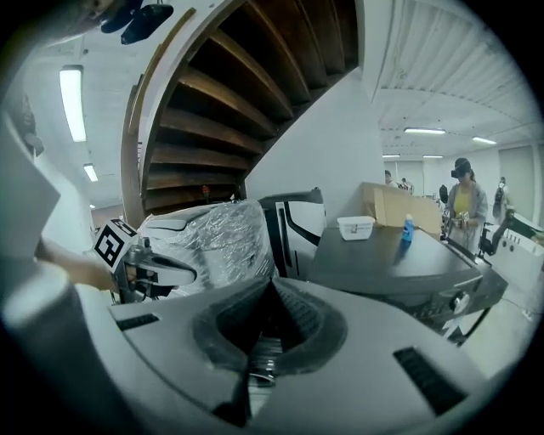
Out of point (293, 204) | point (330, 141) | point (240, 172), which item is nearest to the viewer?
point (293, 204)

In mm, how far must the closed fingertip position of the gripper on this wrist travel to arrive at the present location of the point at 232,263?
354

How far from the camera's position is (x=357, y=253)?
41.3cm

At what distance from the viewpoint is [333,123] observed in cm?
111.2

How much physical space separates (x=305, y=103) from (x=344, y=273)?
161.5 centimetres

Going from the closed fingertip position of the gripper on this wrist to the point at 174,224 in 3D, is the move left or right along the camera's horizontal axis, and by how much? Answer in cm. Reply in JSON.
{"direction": "left", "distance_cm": 31.0}

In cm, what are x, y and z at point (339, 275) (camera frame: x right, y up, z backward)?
(19.7, -17.3, -32.1)

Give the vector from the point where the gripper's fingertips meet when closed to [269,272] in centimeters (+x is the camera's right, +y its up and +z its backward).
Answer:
(-0.2, -23.2, -50.3)

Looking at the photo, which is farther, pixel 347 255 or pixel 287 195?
pixel 287 195

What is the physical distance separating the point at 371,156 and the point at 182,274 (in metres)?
1.68

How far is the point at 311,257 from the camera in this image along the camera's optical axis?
100.9 centimetres

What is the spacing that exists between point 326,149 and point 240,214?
126.2cm

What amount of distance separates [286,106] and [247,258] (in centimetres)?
134.0

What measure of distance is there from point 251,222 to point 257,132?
43.54 inches

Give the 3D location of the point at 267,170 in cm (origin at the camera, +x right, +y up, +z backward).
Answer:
(-4.4, 58.2, -158.5)

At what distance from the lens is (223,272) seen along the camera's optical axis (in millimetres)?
394

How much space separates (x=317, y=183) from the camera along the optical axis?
54.52 inches

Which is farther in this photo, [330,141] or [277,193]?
[277,193]

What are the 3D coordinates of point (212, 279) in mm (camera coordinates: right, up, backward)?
(-191, -210, -376)

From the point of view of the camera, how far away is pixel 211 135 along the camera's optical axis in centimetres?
83.1

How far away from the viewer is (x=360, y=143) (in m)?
1.08

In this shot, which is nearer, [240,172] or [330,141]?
[330,141]

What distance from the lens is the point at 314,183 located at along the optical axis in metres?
1.39

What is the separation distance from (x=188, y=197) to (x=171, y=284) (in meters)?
1.41

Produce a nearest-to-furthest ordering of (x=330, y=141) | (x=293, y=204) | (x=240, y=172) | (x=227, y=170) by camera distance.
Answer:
(x=293, y=204) < (x=330, y=141) < (x=227, y=170) < (x=240, y=172)

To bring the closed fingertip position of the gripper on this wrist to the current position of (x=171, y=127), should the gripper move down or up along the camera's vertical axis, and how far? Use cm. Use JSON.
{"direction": "up", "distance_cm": 59.3}

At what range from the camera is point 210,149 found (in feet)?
3.49
